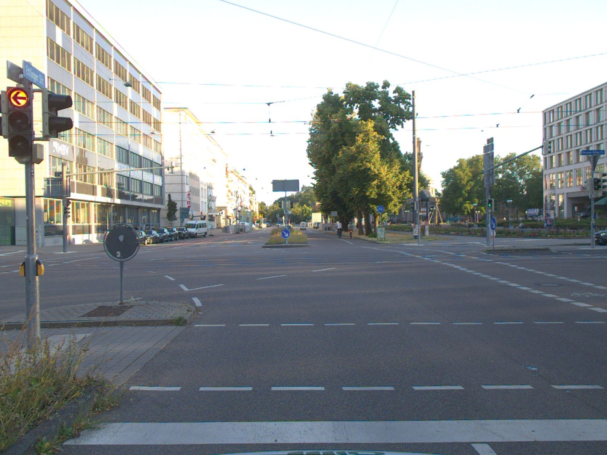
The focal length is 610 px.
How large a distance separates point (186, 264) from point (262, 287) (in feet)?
31.6

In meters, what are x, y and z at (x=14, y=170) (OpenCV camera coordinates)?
(-24.68, -4.62, 52.29)

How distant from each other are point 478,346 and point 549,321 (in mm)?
2688

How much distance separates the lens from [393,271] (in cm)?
1924

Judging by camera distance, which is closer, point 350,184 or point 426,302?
point 426,302

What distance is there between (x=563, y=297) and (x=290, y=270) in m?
9.02

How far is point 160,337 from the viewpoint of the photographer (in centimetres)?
870

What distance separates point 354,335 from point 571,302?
19.1ft

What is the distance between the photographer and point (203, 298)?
13106 mm

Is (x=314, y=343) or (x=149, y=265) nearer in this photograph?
(x=314, y=343)

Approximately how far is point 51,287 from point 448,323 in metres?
11.1

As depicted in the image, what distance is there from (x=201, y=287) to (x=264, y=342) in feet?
24.0

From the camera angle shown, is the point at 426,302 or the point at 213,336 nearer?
the point at 213,336

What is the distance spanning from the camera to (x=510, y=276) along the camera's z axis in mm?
17371

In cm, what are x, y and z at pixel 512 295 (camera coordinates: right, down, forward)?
(461, 142, 1349)

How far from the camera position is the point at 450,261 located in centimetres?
2270

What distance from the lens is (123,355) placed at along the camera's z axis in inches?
291

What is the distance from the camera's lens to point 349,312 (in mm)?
11220

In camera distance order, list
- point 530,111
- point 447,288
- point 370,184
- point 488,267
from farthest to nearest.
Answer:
point 370,184 → point 530,111 → point 488,267 → point 447,288

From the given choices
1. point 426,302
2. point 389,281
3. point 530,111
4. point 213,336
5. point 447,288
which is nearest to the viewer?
point 213,336

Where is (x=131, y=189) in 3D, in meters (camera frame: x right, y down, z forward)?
(-22.49, -4.71, 79.97)

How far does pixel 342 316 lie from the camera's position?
1067 centimetres

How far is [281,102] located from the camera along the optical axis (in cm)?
2110
